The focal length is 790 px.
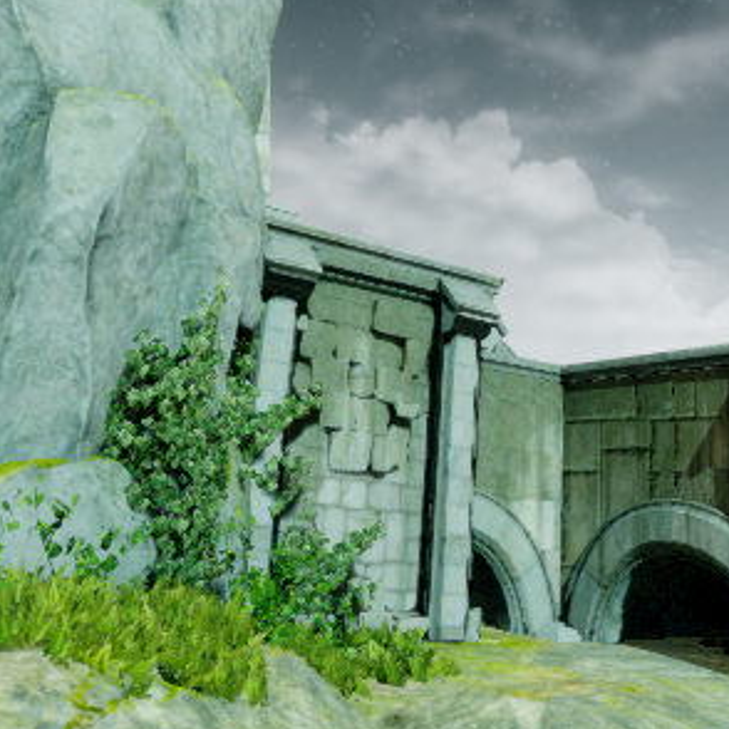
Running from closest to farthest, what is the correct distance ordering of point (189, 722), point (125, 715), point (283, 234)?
point (125, 715)
point (189, 722)
point (283, 234)

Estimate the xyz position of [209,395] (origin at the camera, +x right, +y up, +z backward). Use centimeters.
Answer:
(-182, -30, -962)

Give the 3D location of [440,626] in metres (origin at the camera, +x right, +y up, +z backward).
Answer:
(1.21, -3.94, -12.88)

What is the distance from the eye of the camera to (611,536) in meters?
14.0

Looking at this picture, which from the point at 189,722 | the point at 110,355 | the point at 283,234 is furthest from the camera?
the point at 283,234

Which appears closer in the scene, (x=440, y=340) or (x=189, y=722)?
(x=189, y=722)

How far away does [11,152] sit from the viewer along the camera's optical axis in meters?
9.14

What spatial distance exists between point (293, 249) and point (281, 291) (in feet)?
2.29

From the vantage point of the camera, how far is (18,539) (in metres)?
7.79

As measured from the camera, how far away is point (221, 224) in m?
9.72

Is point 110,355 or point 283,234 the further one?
point 283,234

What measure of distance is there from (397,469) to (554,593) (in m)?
4.11

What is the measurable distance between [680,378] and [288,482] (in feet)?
22.1

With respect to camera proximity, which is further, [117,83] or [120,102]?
[117,83]

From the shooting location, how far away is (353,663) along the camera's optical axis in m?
10.9

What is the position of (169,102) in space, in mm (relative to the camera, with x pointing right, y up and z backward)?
(-2592, 3548, -10361)

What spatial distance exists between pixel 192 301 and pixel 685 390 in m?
8.37

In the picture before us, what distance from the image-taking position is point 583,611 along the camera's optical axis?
14.4 metres

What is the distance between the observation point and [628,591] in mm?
14046

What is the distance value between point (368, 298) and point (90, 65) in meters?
5.64

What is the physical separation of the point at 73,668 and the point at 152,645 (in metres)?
0.49

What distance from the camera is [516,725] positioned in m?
7.32

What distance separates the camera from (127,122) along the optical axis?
8.66 metres
